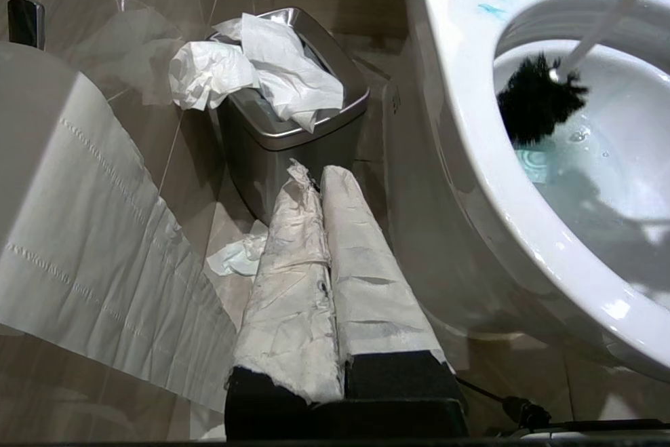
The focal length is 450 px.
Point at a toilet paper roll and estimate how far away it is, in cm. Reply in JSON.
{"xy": [17, 232], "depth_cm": 15.3}
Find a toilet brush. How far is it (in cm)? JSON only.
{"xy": [542, 96], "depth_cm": 56.9}
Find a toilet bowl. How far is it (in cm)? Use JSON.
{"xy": [550, 230], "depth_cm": 35.6}
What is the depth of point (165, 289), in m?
0.301
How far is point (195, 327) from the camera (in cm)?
39.8
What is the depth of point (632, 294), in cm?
32.7
